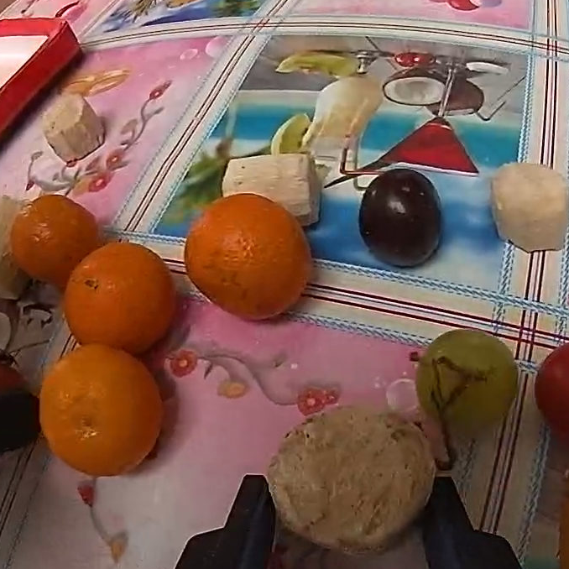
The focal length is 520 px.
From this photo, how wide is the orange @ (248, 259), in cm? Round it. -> Roughly 4 cm.
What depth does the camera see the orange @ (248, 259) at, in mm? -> Looks like 131 mm.
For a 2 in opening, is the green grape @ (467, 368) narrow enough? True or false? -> True.
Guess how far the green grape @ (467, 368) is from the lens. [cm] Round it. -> It's about 12 cm away.
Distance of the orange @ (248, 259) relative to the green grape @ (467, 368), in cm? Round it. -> Estimated: 6 cm.
